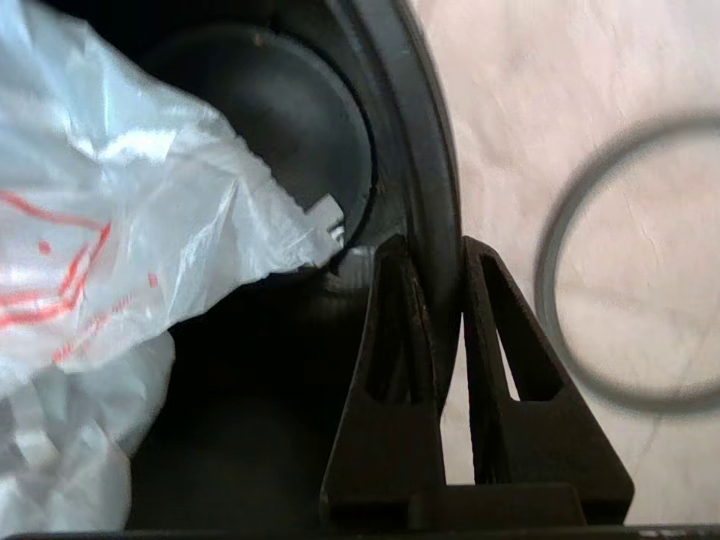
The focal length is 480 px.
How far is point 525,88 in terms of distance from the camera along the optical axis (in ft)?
1.090

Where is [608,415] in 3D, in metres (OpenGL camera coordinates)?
(0.227, -0.133, -0.414)

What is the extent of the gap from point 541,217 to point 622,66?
11.9cm

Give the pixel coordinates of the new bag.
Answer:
[69,224]

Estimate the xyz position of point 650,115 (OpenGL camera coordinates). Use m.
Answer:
(0.213, 0.113, -0.329)

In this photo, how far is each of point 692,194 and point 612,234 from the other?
67 mm

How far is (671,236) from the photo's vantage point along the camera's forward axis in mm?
358

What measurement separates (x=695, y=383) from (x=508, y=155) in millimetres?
269

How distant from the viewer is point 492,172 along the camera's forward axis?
1.159 ft

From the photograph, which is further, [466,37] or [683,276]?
[683,276]

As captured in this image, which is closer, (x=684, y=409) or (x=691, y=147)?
(x=691, y=147)

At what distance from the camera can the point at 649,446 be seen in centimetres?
42.0

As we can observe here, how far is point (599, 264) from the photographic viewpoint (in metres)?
0.370

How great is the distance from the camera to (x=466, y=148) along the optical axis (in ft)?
1.153

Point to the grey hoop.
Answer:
[700, 263]

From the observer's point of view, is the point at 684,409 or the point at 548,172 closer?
the point at 548,172

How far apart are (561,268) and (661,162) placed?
108 millimetres

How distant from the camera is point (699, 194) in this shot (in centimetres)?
34.5

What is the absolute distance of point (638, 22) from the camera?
12.23 inches
